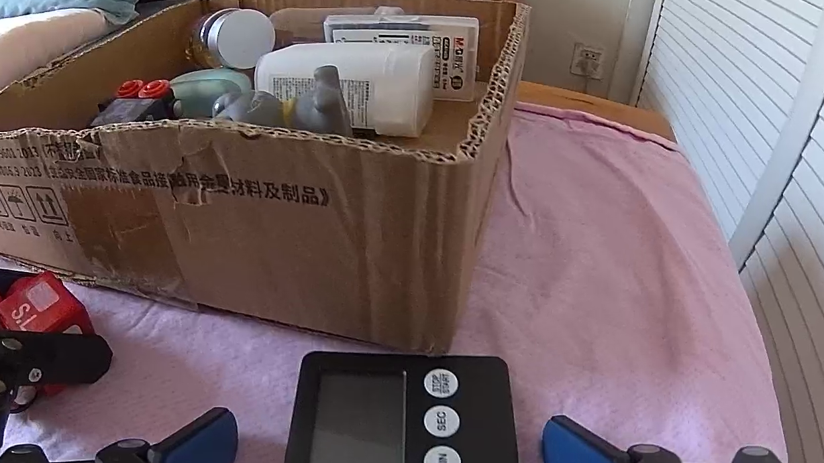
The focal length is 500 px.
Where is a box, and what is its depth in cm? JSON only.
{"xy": [323, 233], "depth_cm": 13.8}
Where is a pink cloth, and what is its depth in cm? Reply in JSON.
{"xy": [606, 291], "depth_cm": 19.8}
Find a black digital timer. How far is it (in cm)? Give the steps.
Location: (382, 429)
Edges: (291, 426), (514, 432)
Size in pixels = sqrt((514 - 291)**2 + (432 - 426)**2) = 223 px
True size ~ 6.8 cm
Distance from the camera = focal length * true size / size in pixels = 500 * 6.8 / 223 = 15.2 cm
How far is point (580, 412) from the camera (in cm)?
15.8
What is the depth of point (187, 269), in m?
0.166
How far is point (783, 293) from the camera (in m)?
0.383
